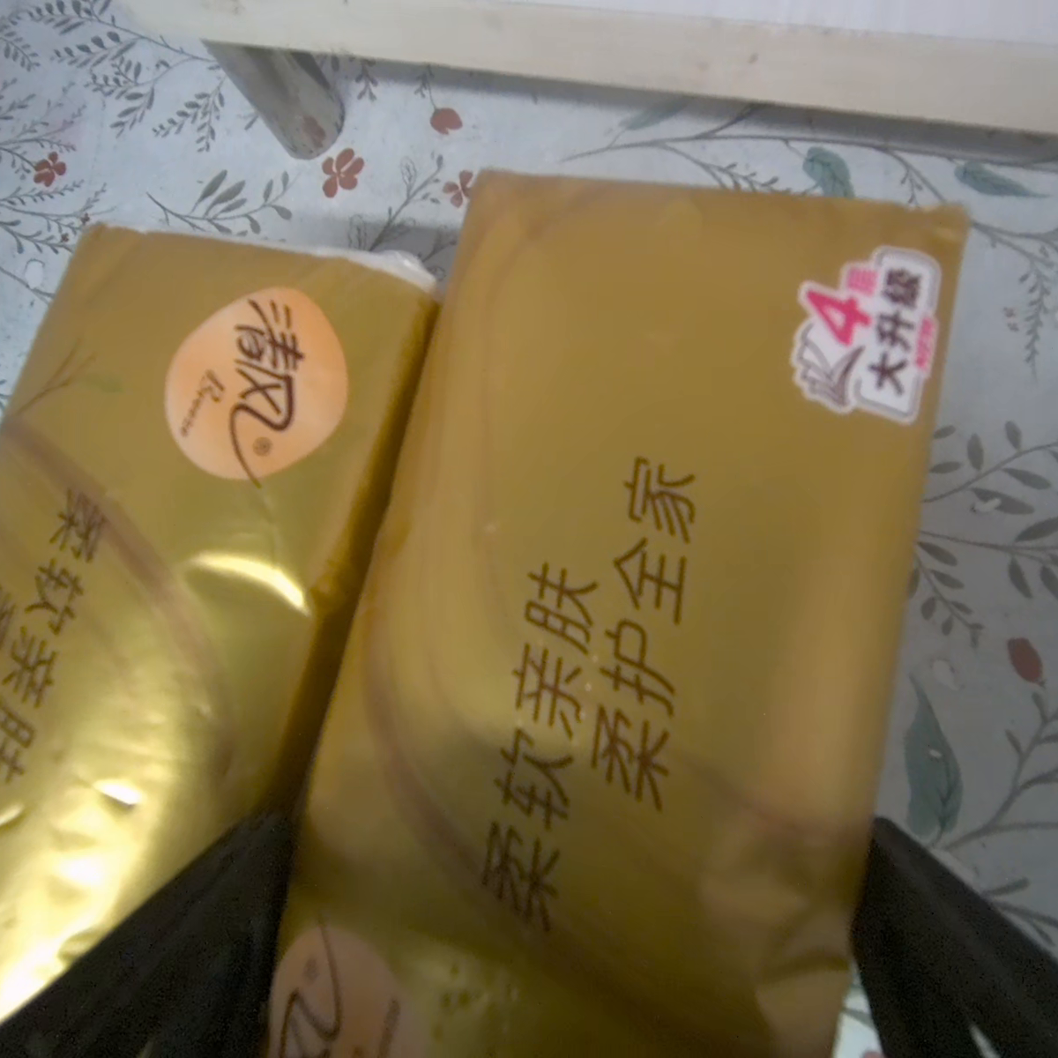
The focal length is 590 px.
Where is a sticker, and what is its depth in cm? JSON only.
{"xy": [867, 336], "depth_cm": 8.6}
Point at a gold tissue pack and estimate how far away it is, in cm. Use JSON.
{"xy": [103, 707], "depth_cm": 9.2}
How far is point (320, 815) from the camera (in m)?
0.09
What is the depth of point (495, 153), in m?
0.20
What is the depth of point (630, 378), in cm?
8.9
